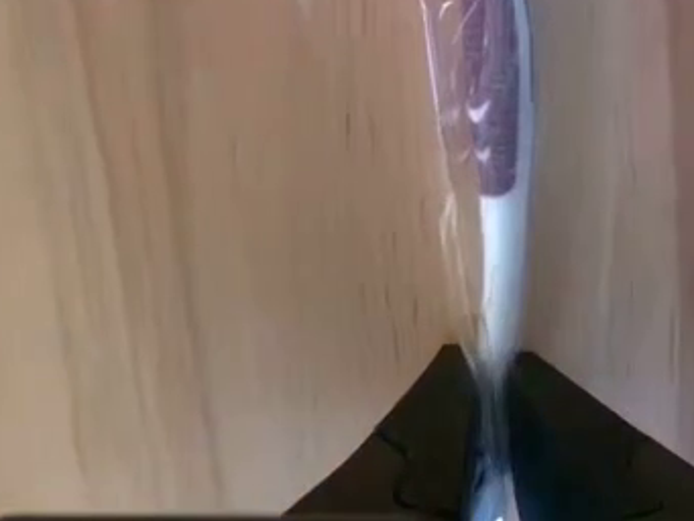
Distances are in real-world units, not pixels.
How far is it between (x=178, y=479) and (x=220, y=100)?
52 millimetres

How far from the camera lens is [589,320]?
0.087 metres

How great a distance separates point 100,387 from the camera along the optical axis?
0.090 meters

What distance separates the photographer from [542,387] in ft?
0.277

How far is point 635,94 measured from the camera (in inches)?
3.09

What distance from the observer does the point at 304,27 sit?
0.269 feet

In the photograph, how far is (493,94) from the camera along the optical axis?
0.273 ft

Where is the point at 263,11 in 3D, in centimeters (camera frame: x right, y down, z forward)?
(-0.9, -2.9, 8.0)

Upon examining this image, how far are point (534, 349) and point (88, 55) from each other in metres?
0.066

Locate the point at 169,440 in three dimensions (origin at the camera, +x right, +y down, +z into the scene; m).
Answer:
(-0.024, 0.025, 0.092)

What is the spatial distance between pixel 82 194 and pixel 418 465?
0.167 feet

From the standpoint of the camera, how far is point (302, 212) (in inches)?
3.44

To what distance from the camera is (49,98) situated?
0.080 meters

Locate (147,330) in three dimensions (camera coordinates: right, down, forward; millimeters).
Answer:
(-25, 9, 89)

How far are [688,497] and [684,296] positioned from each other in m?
0.037

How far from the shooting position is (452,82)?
0.084 m

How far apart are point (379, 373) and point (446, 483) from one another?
0.097ft
